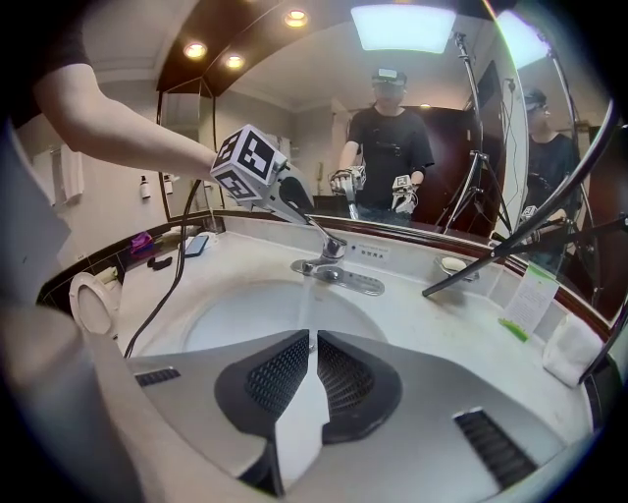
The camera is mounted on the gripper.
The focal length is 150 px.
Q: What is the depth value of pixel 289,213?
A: 27.0 centimeters
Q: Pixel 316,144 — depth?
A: 166.1 centimeters
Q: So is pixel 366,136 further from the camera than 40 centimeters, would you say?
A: yes
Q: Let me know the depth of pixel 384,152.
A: 77.0 centimeters
